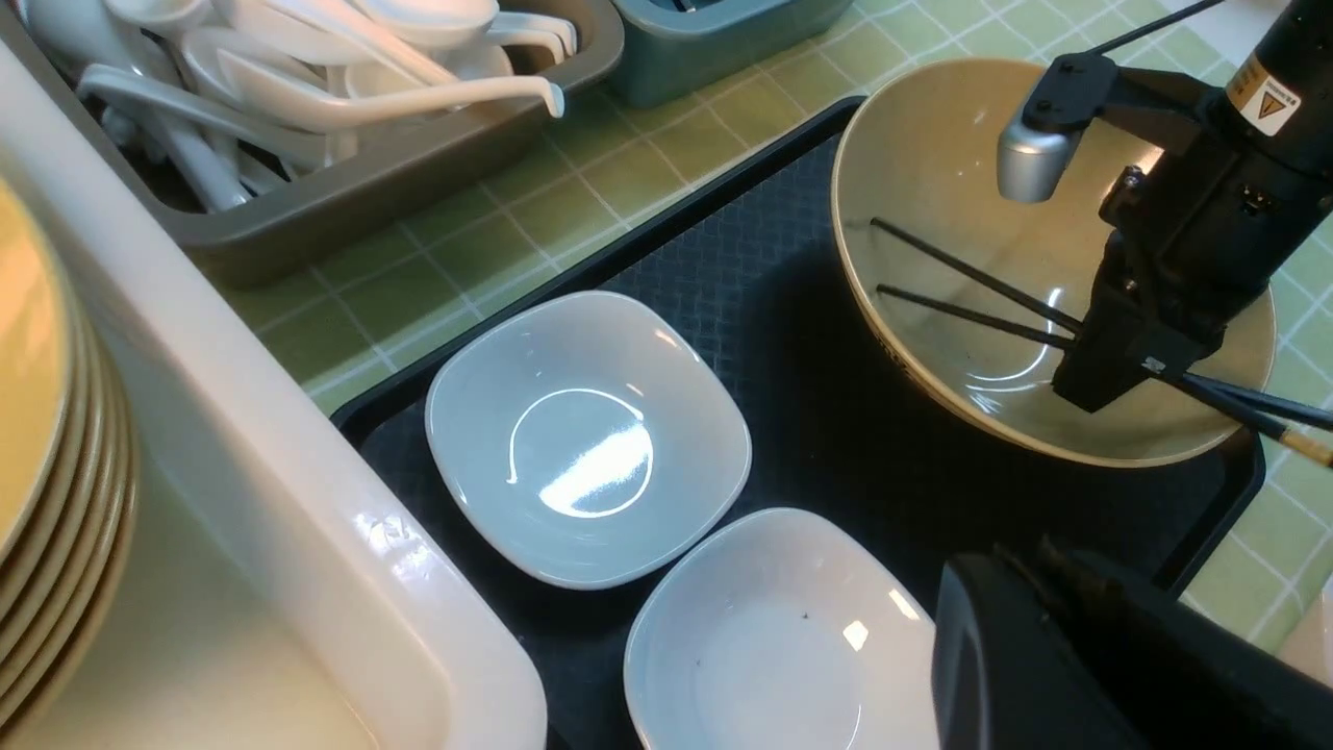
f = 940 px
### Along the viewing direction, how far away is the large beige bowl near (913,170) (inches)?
19.0 inches

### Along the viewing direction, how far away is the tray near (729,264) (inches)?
19.1 inches

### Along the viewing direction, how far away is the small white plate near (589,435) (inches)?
16.4 inches

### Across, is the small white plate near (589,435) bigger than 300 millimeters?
no

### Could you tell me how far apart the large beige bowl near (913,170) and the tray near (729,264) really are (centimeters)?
10.5 centimeters

